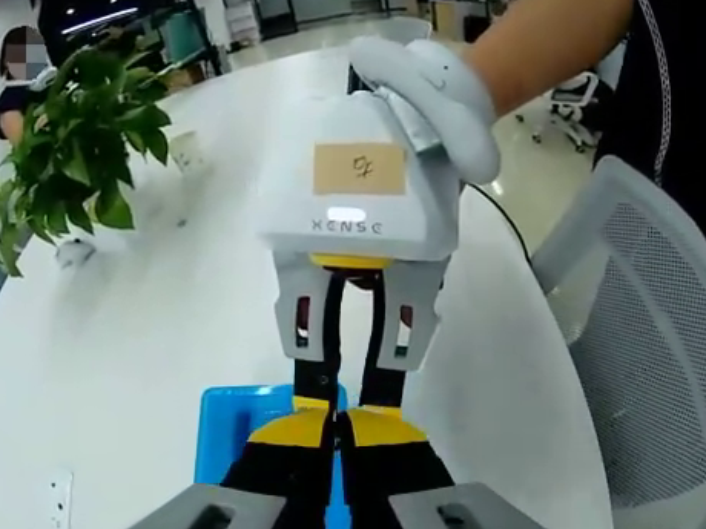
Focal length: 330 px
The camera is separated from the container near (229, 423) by 0.251 m.
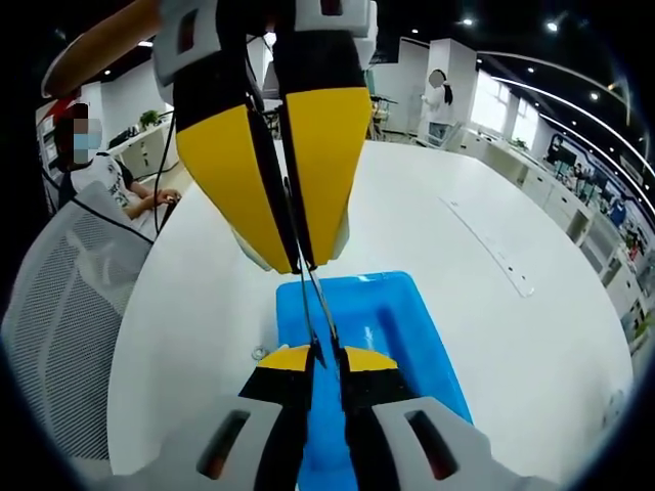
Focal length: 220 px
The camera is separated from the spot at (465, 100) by 2.803 m.
